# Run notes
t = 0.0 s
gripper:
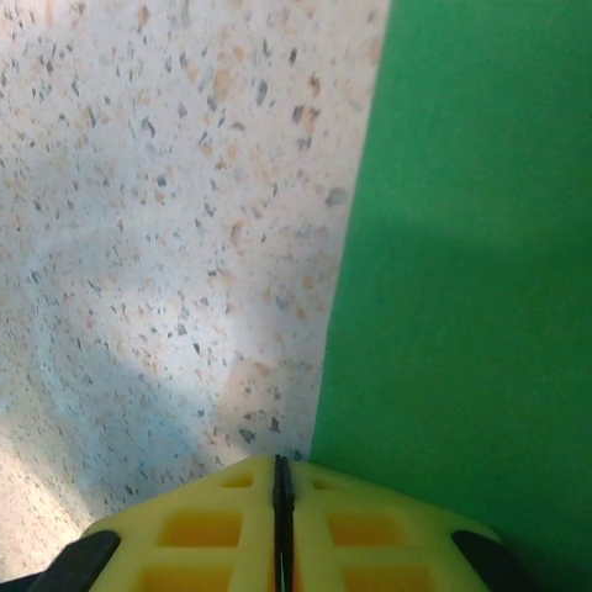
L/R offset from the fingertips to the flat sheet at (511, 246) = Right: 1 inch.
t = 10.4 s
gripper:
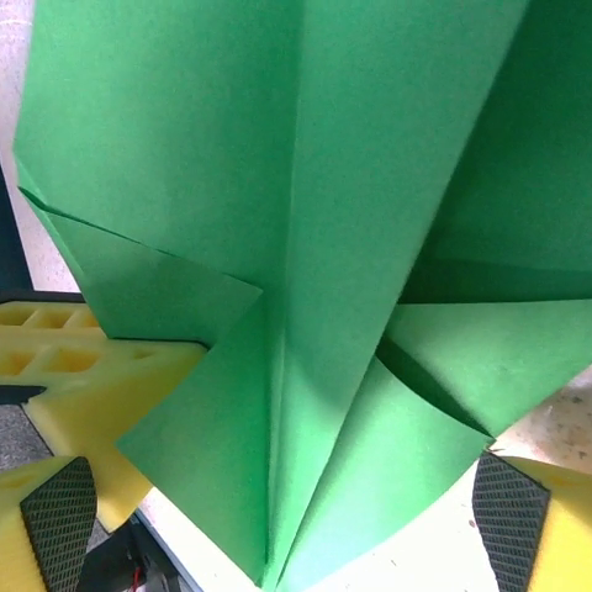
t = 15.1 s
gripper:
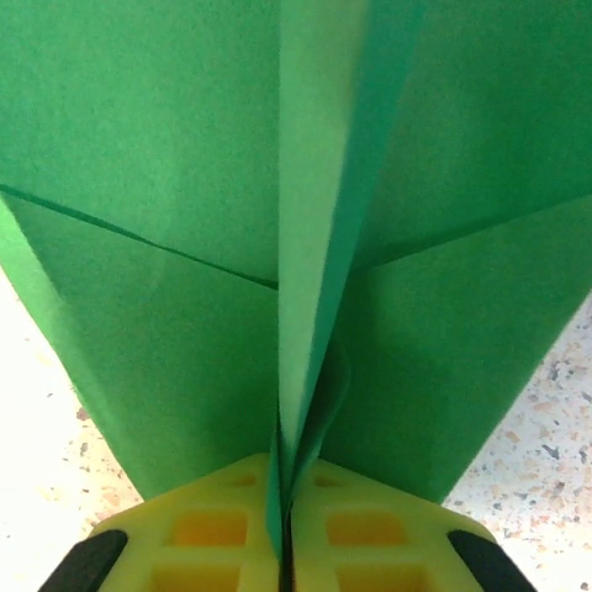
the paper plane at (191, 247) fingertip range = 2 inches.
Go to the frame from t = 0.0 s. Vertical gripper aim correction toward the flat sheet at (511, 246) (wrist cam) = Up.
